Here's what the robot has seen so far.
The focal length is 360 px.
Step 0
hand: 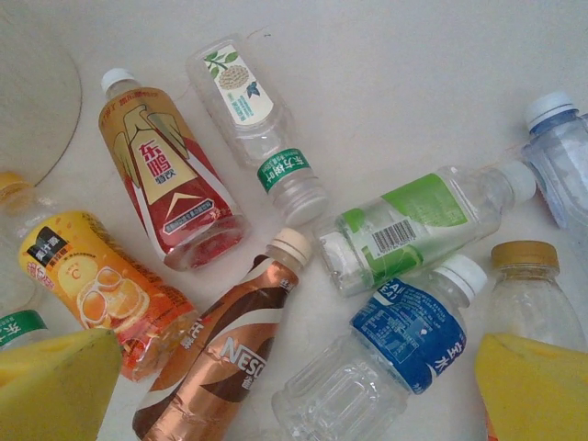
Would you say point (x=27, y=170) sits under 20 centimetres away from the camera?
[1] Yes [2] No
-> 2
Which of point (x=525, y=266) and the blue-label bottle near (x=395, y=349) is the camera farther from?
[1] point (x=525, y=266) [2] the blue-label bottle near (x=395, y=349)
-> 1
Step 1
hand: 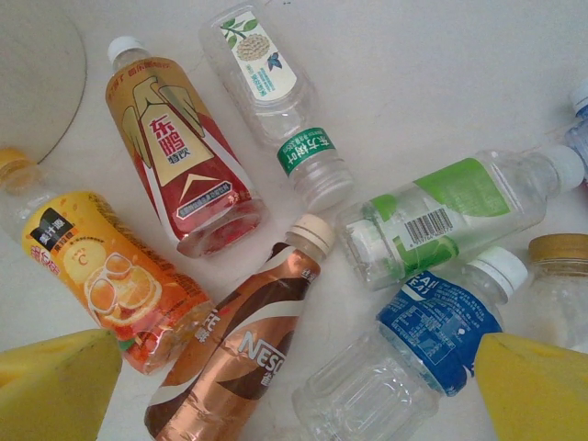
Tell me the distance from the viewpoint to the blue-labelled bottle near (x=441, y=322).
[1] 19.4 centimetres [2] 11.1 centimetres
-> 1
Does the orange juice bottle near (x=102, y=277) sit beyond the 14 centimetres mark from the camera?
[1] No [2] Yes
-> 2
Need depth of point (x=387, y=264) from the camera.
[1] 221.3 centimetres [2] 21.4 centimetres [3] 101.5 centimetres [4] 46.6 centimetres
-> 2
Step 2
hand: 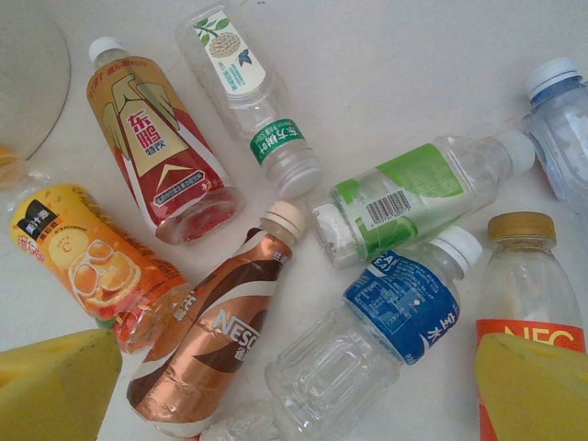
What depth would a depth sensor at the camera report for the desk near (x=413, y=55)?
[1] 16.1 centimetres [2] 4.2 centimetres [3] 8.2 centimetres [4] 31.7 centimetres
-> 4
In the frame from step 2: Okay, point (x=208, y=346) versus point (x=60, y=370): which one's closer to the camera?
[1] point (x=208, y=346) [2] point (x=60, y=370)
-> 2
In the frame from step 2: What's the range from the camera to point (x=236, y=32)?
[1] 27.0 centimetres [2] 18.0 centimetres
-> 1
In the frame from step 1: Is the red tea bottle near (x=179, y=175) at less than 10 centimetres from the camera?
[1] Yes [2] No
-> 2
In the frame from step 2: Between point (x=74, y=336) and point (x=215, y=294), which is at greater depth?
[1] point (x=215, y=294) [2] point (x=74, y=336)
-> 1
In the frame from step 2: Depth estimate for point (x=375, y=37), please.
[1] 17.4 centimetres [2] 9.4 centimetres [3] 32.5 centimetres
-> 3
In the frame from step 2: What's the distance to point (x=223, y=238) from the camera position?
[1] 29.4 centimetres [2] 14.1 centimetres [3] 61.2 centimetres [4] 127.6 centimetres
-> 1
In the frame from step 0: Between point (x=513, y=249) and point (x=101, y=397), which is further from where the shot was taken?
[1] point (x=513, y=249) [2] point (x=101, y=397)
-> 1
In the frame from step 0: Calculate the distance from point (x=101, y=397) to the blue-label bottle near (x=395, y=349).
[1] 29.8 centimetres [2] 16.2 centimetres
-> 2
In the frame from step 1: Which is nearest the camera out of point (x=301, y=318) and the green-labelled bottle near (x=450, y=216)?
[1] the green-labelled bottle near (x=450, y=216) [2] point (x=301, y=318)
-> 1
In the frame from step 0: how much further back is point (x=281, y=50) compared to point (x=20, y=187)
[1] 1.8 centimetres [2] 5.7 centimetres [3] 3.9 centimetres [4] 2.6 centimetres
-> 2
